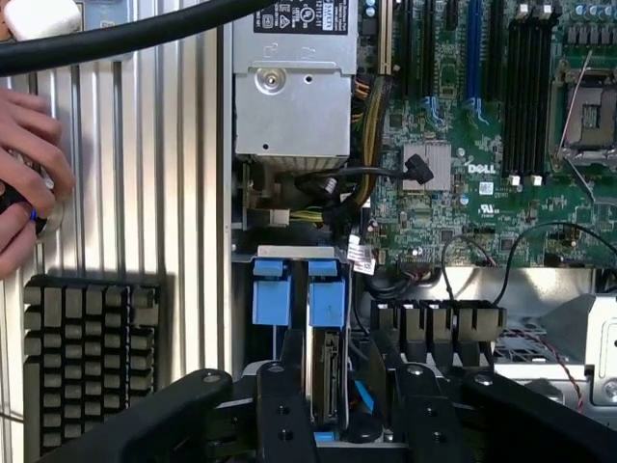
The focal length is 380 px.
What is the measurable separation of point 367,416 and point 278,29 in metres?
0.26

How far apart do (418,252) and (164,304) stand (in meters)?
0.25

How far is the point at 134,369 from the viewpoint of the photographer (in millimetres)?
352

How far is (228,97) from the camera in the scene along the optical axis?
0.20 m

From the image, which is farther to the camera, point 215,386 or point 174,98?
point 174,98

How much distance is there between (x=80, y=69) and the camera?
0.36 m

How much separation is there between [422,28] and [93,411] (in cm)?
46.8

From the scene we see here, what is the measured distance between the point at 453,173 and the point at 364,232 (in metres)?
0.12

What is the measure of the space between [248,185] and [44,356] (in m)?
0.28

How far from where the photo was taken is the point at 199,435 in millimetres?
92

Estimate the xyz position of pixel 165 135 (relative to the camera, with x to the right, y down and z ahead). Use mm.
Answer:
(-140, -98, 369)

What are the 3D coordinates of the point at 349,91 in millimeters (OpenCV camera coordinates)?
(22, -78, 204)

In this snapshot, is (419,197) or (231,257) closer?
(231,257)

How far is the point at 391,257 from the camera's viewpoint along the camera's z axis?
364 mm

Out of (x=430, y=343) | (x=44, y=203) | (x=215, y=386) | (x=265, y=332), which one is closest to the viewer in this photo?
(x=215, y=386)

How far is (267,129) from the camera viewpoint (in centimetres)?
20.6

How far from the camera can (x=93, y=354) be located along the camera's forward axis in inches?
13.70

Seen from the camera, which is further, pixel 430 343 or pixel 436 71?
pixel 436 71

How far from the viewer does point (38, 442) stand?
358 millimetres

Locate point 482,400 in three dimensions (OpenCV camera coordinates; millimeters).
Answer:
(45, 42, 96)

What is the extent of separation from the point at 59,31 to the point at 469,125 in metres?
0.39

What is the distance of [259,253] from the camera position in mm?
222

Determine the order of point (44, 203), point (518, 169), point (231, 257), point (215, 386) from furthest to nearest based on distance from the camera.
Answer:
point (518, 169) → point (44, 203) → point (231, 257) → point (215, 386)
